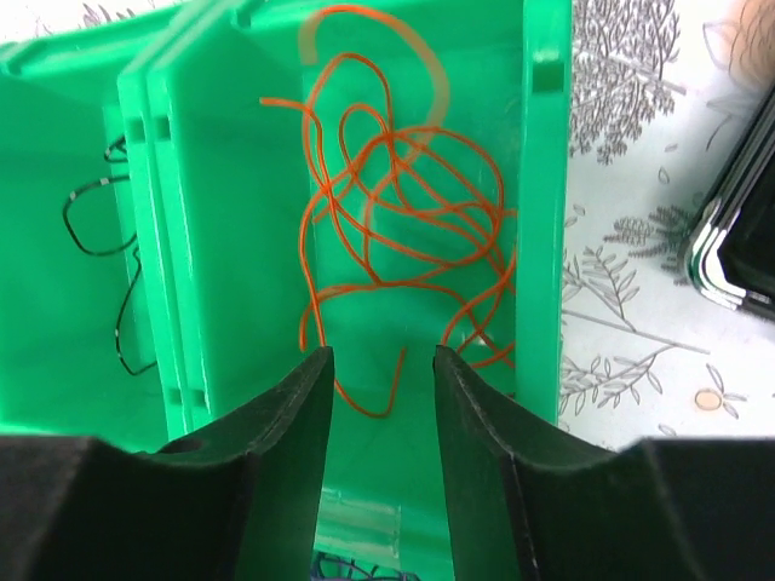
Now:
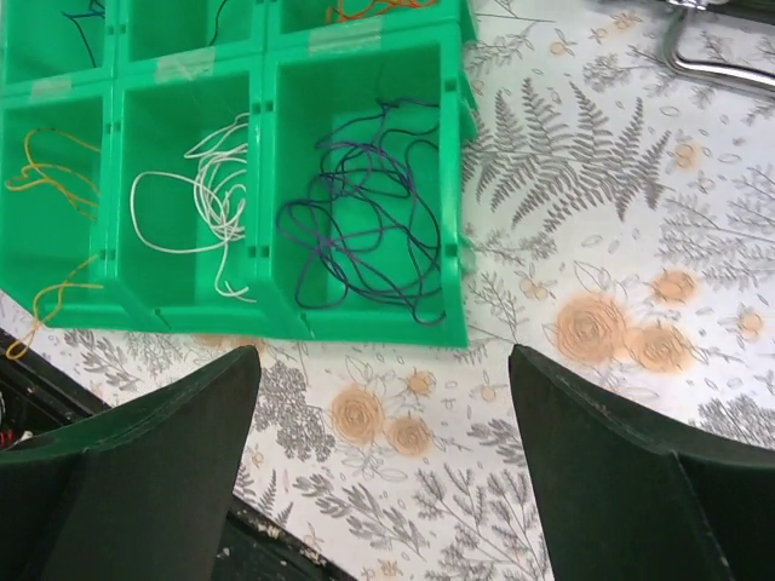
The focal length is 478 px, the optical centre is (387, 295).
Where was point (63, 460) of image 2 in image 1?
on the gripper
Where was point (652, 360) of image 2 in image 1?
out of view
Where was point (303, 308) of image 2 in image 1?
out of view
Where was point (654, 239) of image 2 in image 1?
out of view
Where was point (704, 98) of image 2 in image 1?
out of view
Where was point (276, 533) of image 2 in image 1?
out of view
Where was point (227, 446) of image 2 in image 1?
on the gripper
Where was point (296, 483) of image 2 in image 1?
out of view
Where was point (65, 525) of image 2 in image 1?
on the gripper
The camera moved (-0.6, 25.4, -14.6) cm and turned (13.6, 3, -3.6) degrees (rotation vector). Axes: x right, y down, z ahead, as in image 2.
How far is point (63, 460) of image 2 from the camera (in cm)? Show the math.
Match in image 1: it moves with the camera, so can't triangulate
Depth by eye ≈ 6.1 cm
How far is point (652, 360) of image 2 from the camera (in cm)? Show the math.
Match in image 1: out of view, so can't triangulate
Depth by eye ≈ 29.1 cm
